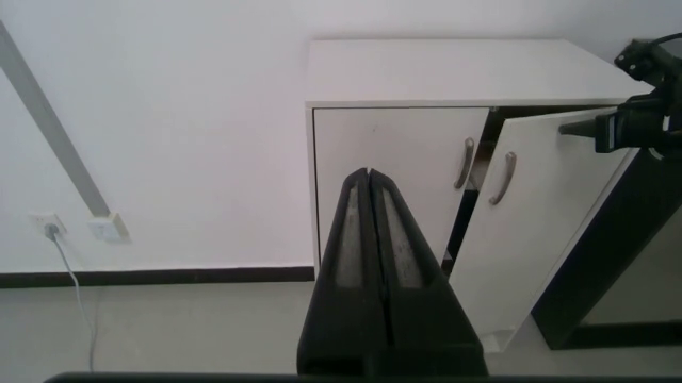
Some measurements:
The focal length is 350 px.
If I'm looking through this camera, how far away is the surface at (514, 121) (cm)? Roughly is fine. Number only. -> 49
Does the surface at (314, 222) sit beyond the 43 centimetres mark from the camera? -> yep
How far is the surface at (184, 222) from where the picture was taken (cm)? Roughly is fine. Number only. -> 95
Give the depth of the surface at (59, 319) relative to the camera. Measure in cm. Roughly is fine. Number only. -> 102
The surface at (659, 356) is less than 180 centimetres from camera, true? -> yep
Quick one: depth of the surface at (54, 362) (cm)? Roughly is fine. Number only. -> 94
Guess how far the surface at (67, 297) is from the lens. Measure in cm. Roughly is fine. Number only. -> 106
